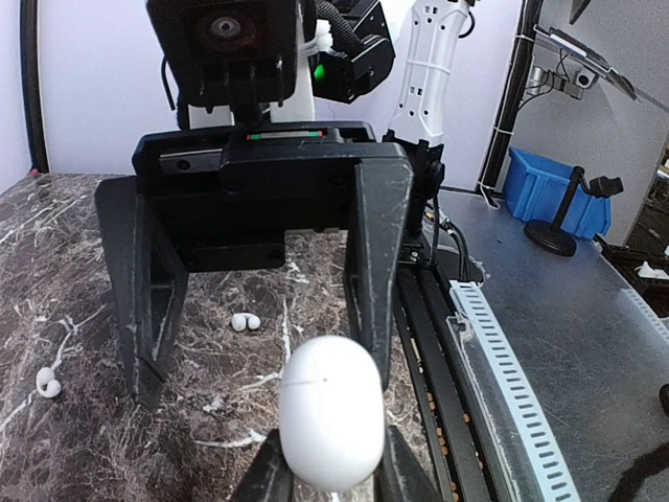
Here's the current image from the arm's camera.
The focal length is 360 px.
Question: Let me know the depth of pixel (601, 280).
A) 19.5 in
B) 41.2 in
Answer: A

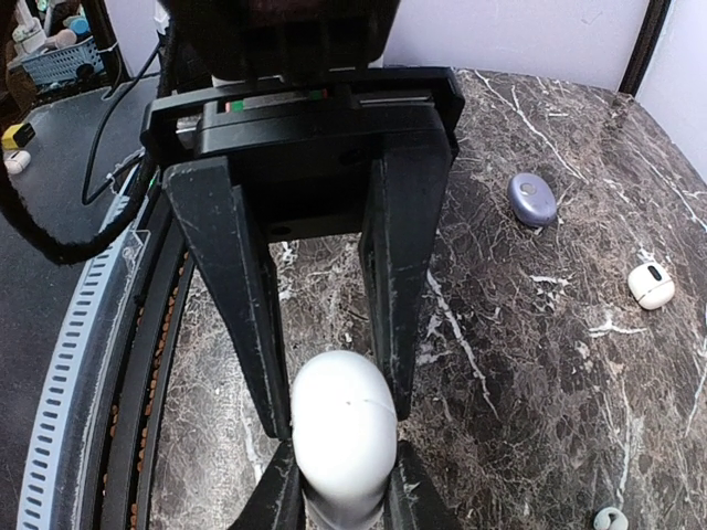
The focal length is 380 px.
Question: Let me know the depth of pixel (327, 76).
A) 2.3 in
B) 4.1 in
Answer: B

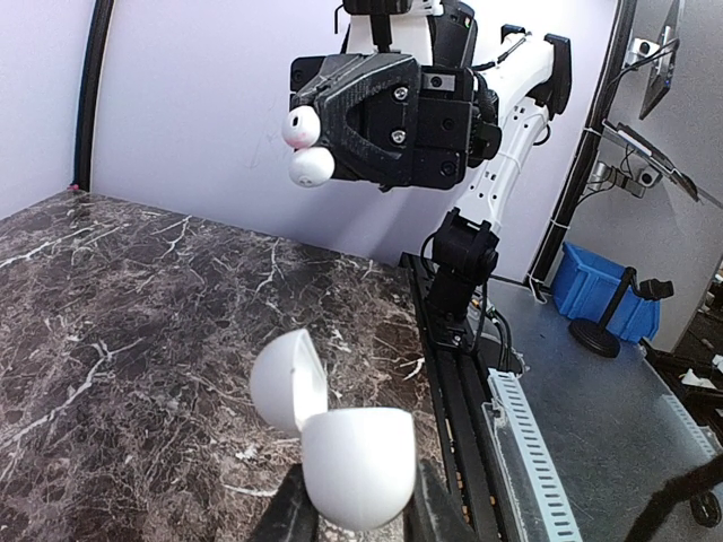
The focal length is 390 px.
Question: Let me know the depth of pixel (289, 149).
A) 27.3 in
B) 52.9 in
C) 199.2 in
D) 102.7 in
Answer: A

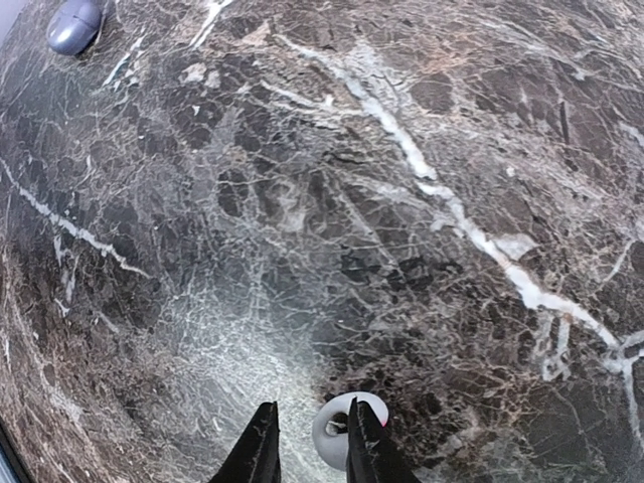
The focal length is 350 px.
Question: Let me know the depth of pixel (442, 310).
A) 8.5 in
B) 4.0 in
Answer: B

